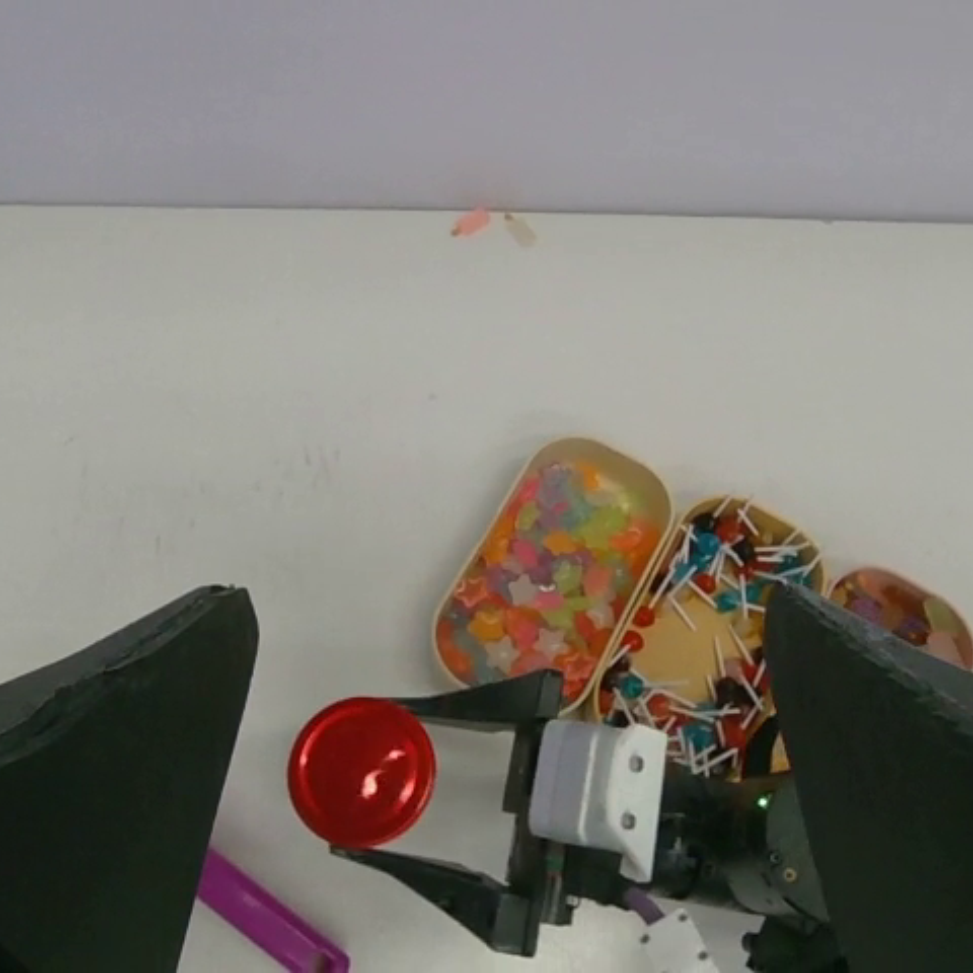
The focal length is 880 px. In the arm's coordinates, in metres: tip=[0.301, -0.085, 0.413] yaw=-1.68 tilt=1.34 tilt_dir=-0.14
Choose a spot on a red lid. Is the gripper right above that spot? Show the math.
Red lid: at (361, 761)
Going straight down, the gripper lands at: (419, 836)
Offset right in the picture ≈ -0.030 m
Offset up in the picture ≈ 0.017 m
Picture right, in the arm's axes = (cos(yaw), sin(yaw)) = (cos(-1.68), sin(-1.68)) = (-0.109, -0.994)
Picture up, in the arm's axes = (-sin(yaw), cos(yaw)) = (0.994, -0.109)
Move = offset right · picture right + offset up · picture up = -0.030 · (-0.109, -0.994) + 0.017 · (0.994, -0.109) = (0.020, 0.028) m
Goal = tip + move = (0.301, -0.085) + (0.020, 0.028) = (0.321, -0.057) m
Length of the move = √(0.020² + 0.028²) = 0.034 m
Lined up (within 0.02 m)? 0.034 ≥ 0.02, so no
